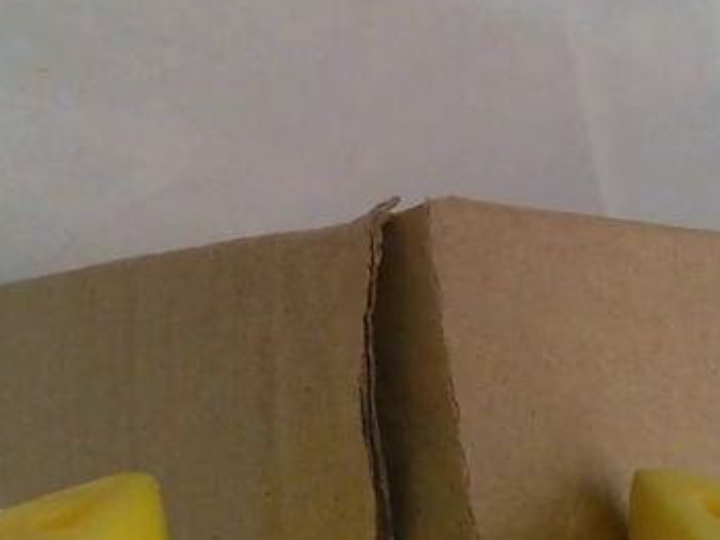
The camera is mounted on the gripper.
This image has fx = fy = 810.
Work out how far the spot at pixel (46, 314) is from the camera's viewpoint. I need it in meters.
Estimated at 0.160 m.
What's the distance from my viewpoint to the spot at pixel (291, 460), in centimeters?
The depth is 9.6 cm.
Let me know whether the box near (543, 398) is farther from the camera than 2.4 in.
Yes
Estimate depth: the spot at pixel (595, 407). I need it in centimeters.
I'd estimate 9.8 cm.
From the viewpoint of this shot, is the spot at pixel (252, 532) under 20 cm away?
Yes
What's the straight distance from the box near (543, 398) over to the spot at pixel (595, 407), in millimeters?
approx 10 mm
